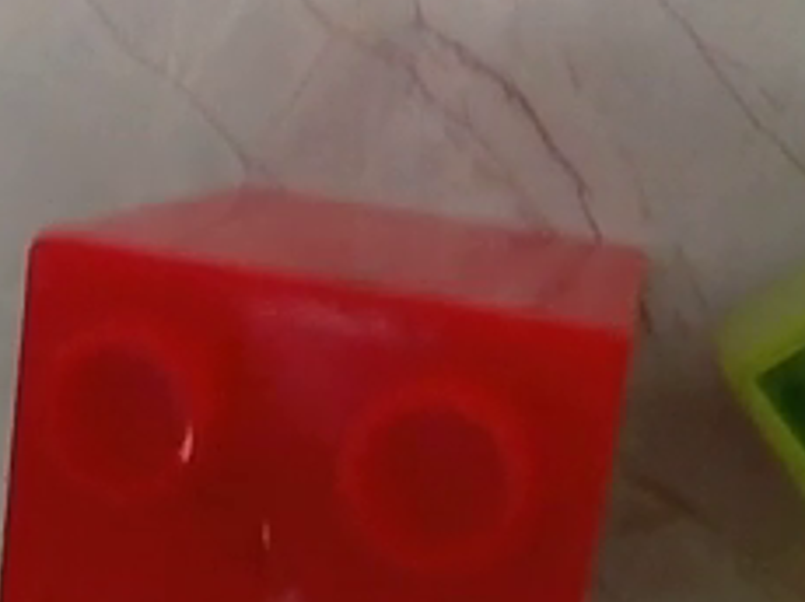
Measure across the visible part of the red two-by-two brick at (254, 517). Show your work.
True span ≈ 3.1 cm
Endpoints: (8, 473), (590, 579)
Apparent span = √((590 − 8)² + (579 − 473)²) = 592 px
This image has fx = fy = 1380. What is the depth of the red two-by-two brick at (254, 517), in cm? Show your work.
Distance = focal length × true span ÷ apparent span = 1380 × 3.1 ÷ 592 = 7.2 cm
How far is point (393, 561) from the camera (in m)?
0.069
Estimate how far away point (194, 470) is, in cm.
6.9
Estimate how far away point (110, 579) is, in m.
0.073
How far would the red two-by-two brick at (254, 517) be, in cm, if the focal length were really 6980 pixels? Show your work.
Distance = focal length × true span ÷ apparent span = 6980 × 3.1 ÷ 592 = 36.6 cm
